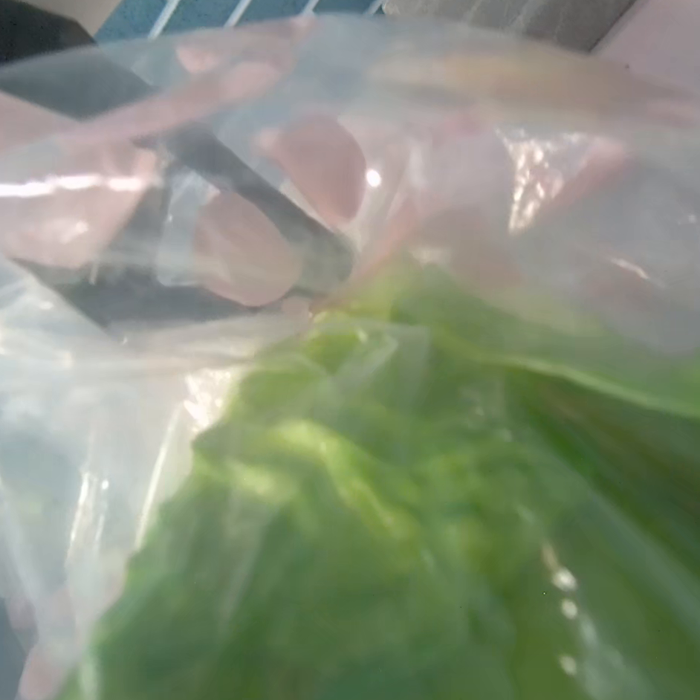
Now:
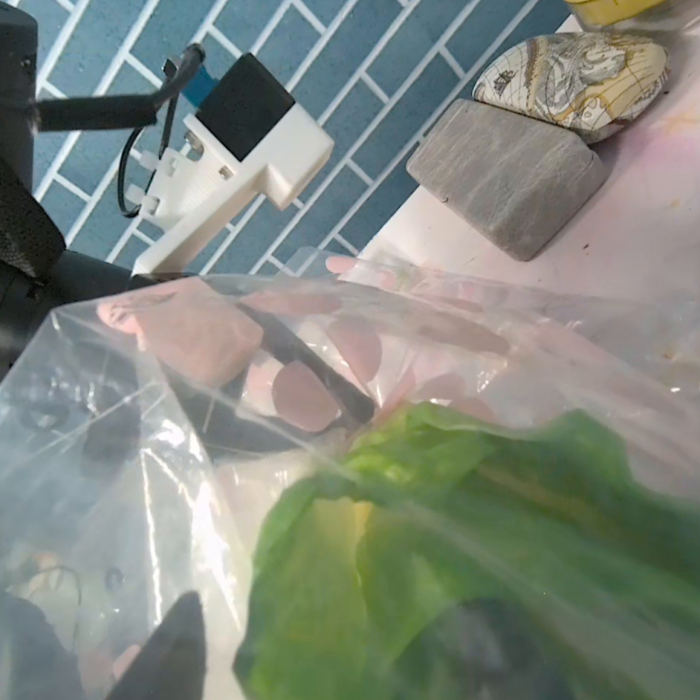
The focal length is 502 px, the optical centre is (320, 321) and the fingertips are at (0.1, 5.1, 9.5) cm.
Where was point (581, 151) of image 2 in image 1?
out of view
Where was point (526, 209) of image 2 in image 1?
[547, 19]
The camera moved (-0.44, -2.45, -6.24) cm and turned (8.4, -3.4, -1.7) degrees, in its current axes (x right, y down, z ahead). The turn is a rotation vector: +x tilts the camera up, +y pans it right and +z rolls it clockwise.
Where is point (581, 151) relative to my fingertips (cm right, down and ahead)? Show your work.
In image 1: out of view, so can't triangulate
Depth ≈ 26.9 cm
Right of the camera ≈ 14.0 cm
Down from the camera ≈ -8.5 cm
From the fingertips = (right, down, depth) - fingertips = (14.0, -8.5, 26.9) - (0.1, 5.1, 9.5) = (13.9, -13.6, 17.4) cm
Would closing now pinch that exact spot? no
